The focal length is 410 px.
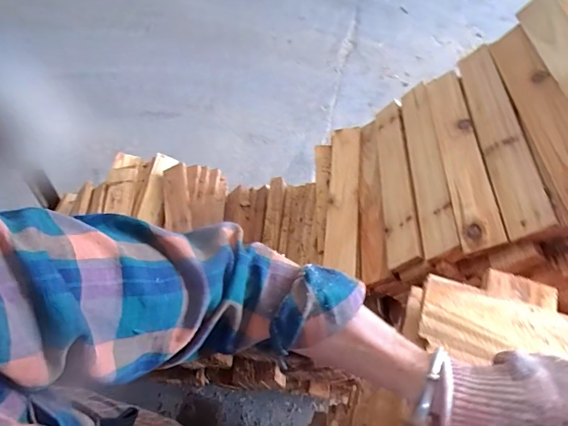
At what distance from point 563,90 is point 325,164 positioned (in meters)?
0.557

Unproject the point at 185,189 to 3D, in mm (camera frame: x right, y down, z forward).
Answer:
(-296, -71, 1242)

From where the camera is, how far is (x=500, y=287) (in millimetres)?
459

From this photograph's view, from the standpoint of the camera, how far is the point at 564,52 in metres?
0.725

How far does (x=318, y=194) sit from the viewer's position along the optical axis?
1065 mm

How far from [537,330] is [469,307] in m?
0.065

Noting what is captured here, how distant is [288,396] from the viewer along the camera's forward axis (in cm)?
159.3

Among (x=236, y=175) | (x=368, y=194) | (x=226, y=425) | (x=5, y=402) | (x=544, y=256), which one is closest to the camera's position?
(x=5, y=402)

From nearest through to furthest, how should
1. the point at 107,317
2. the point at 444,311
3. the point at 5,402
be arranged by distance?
the point at 5,402, the point at 107,317, the point at 444,311

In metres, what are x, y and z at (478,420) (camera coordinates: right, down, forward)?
(0.130, 0.139, 0.276)

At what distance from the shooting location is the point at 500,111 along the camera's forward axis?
30.76 inches

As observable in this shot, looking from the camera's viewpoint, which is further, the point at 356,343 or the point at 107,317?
the point at 356,343

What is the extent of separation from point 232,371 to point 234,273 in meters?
0.851

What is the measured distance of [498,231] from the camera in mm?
676

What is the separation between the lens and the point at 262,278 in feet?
1.068

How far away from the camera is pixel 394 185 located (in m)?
0.920

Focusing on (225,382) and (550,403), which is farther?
(225,382)

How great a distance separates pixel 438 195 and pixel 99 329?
2.295 feet

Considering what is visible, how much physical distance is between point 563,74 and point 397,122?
0.371 m

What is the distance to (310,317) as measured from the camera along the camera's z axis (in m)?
0.320

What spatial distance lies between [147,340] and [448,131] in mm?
772

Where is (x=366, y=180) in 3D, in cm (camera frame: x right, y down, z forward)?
(20.1, -7.9, 100.1)

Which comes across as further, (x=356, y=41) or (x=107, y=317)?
(x=356, y=41)
